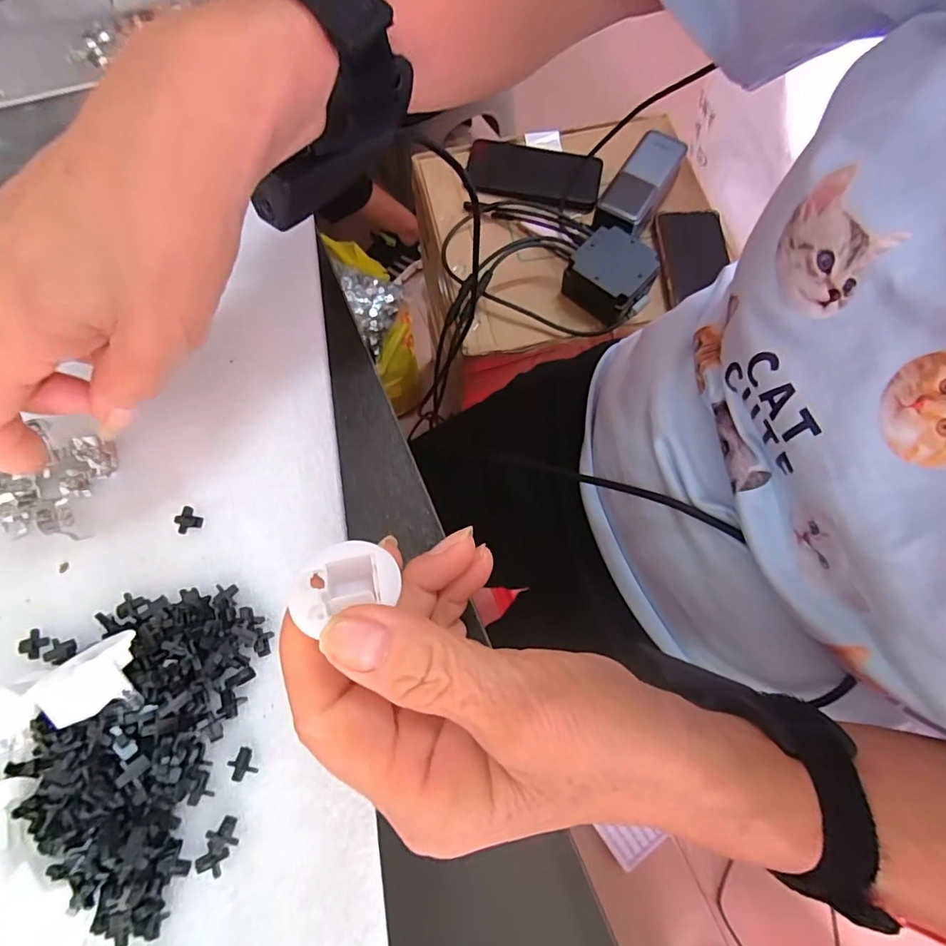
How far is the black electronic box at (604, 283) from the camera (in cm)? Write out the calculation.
Opposite edges: (634, 236), (587, 312)
Real size ≈ 9.7 cm
Apparent size = √((634 − 587)² + (312 − 236)²) = 89 px
Focal length ≈ 510 px
Depth = focal length × real size ÷ apparent size = 510 × 9.7 ÷ 89 = 55.6 cm
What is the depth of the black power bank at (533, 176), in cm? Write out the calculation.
Opposite edges: (467, 162), (599, 187)
Real size ≈ 16.3 cm
Apparent size = √((599 − 467)² + (187 − 162)²) = 134 px
Depth = focal length × real size ÷ apparent size = 510 × 16.3 ÷ 134 = 62.0 cm
